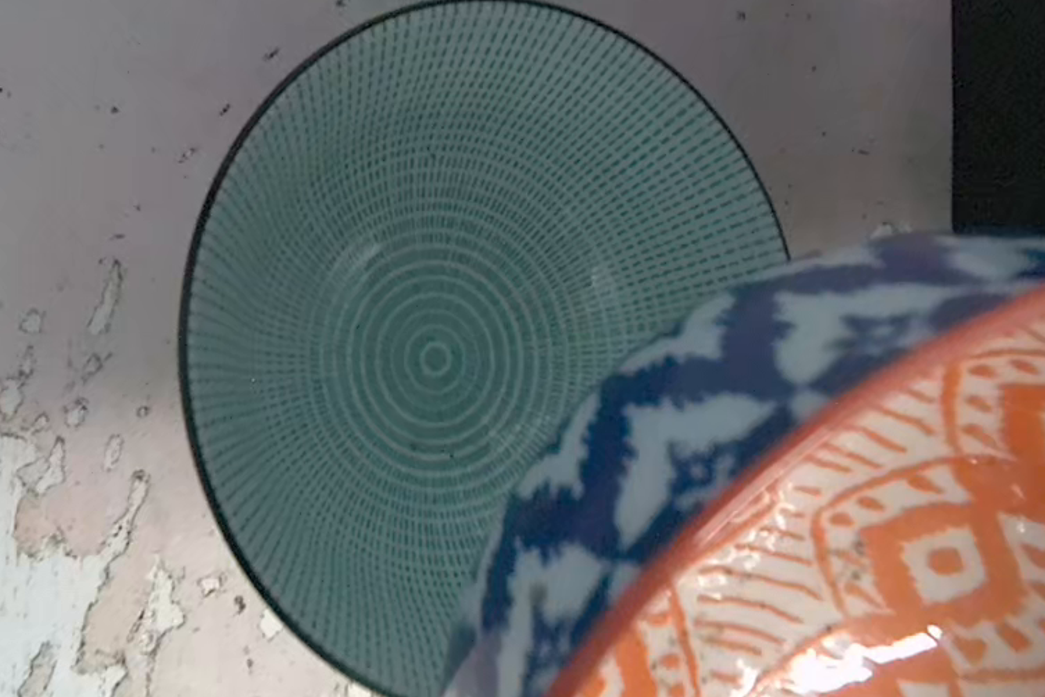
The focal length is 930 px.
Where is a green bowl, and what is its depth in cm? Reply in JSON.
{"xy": [487, 197], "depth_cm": 18.8}
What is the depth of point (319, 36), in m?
0.23
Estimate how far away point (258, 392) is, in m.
0.16
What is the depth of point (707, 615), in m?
0.14
